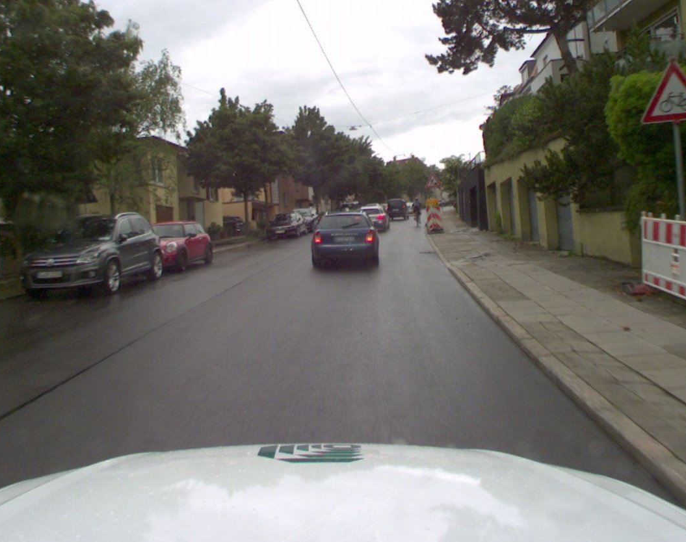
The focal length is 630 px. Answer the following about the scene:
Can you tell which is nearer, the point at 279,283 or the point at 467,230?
the point at 279,283

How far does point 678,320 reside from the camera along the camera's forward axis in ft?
22.8

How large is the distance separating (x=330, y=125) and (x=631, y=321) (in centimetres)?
5913

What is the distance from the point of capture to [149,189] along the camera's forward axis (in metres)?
31.1

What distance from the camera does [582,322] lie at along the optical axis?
7347 mm

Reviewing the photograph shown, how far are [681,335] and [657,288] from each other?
2561 millimetres

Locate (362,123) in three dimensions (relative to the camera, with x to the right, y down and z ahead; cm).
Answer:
(120, -1007, 4259)

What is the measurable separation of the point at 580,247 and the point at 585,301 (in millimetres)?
6876

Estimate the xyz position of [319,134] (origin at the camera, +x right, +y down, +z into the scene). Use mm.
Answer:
(-2278, -12399, 56292)

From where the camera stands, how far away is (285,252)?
2055cm

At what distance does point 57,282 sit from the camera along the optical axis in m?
12.0

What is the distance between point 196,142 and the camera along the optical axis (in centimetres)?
3521

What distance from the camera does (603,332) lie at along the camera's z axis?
6832mm

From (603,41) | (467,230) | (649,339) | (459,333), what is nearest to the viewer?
(649,339)

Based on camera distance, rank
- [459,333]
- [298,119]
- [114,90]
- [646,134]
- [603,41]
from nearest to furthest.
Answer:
[459,333] → [646,134] → [603,41] → [114,90] → [298,119]

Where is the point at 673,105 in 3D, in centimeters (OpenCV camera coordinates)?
(407, -206, 793)

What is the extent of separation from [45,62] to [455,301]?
10.9 metres

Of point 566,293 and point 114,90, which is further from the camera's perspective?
point 114,90

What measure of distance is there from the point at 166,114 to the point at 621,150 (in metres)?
23.8

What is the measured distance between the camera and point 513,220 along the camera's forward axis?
1015 inches

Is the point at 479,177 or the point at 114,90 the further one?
the point at 479,177

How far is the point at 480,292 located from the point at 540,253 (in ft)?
22.2

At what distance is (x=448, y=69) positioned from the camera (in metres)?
32.3
